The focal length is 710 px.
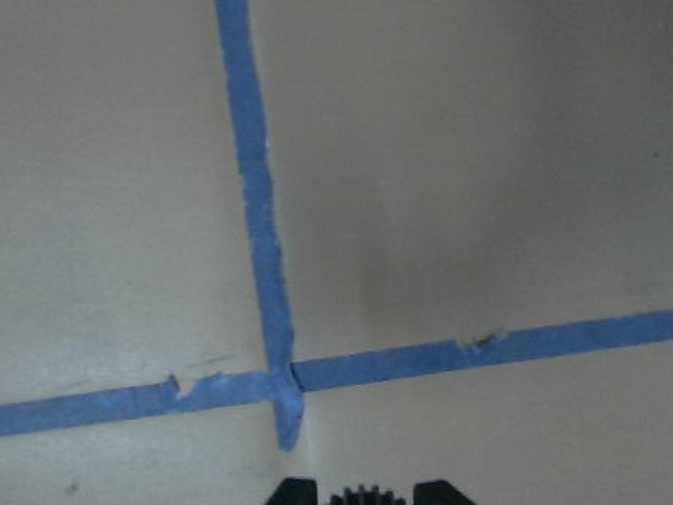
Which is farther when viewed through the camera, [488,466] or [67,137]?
[488,466]

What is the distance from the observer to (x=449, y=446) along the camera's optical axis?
0.227 meters

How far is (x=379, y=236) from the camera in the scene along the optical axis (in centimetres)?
21.8

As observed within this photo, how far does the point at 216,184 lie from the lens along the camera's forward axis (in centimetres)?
21.2

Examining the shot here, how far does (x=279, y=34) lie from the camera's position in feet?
0.684

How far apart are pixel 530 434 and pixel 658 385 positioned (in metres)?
0.044

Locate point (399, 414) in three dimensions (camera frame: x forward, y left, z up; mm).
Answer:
(225, -20, -51)

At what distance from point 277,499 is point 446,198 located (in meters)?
0.113

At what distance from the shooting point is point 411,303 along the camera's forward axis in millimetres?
221

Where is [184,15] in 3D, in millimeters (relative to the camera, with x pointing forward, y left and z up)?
(206, 44, 69)

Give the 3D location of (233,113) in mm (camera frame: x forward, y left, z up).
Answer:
(210, 31, 41)

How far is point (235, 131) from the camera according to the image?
21.1cm

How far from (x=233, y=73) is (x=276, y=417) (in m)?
0.106

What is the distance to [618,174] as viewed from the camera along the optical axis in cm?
22.2

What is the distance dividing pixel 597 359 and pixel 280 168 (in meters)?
0.117

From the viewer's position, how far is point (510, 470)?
9.05 inches

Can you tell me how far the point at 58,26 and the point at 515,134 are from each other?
139 mm

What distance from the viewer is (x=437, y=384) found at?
22.5cm
